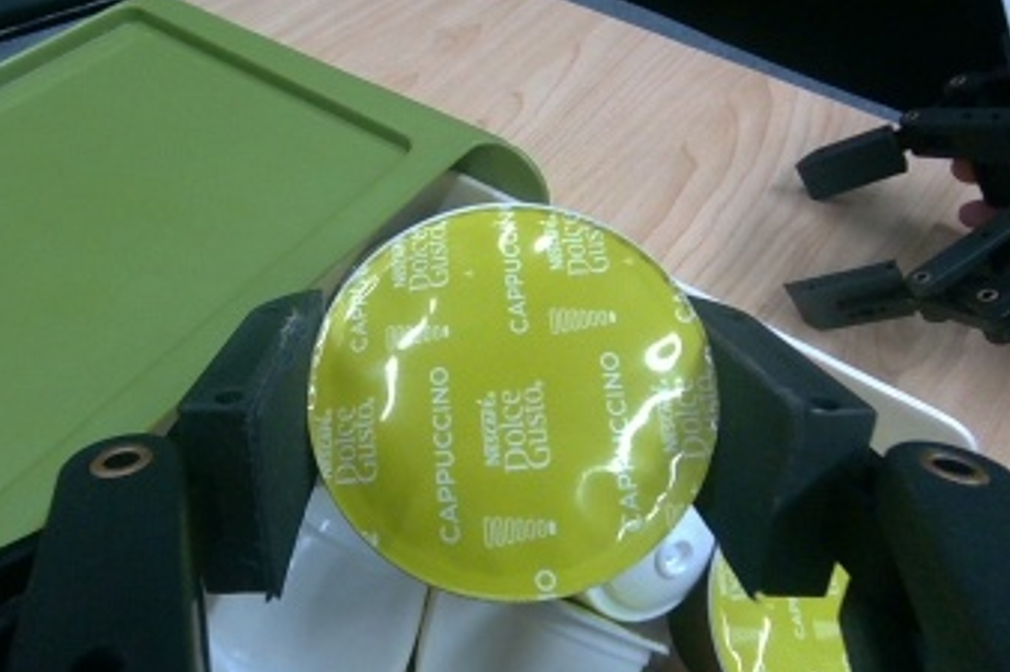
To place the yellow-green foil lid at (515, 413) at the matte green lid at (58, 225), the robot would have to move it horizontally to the left in the image.
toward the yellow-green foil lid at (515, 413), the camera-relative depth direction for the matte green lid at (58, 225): closer
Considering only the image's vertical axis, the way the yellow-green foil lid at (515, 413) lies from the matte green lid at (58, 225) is down.
